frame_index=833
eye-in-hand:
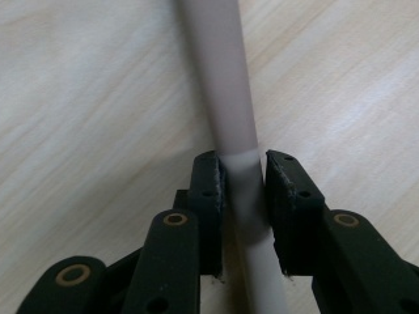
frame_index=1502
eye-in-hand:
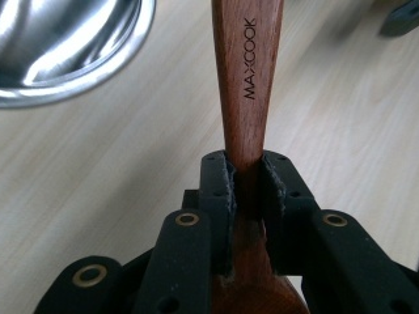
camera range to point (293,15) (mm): 194
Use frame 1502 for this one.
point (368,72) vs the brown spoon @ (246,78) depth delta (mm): 112
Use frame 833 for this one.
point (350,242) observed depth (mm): 61
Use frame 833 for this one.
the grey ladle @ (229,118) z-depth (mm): 86
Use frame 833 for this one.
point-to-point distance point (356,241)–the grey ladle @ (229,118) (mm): 47
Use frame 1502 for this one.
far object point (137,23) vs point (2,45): point (137,23)
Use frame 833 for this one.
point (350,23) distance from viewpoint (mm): 113
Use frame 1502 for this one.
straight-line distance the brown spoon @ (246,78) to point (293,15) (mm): 141
